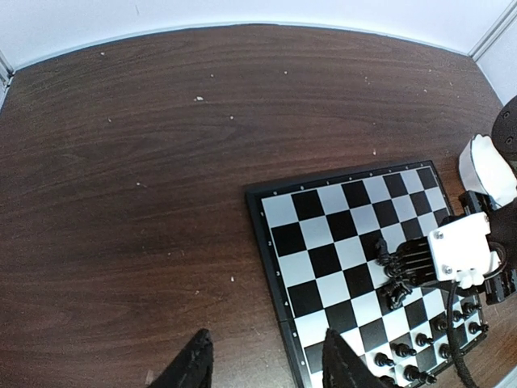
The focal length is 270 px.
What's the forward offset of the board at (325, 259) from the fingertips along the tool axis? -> 16.6 centimetres
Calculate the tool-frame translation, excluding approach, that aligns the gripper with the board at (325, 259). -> 6.0 centimetres to the right; 8.2 centimetres down
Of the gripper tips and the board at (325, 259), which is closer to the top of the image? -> the board at (325, 259)
